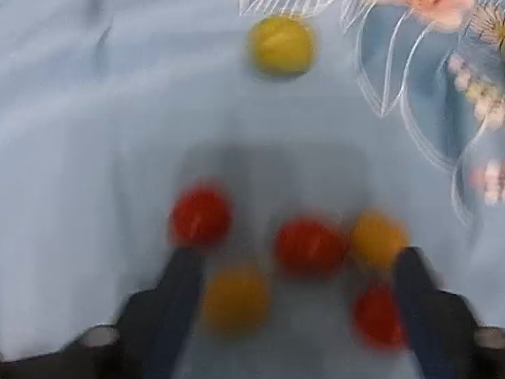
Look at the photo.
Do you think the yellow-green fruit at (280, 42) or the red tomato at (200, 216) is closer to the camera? red tomato
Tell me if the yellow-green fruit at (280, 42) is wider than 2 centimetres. yes
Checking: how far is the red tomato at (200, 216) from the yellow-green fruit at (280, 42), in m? 0.105
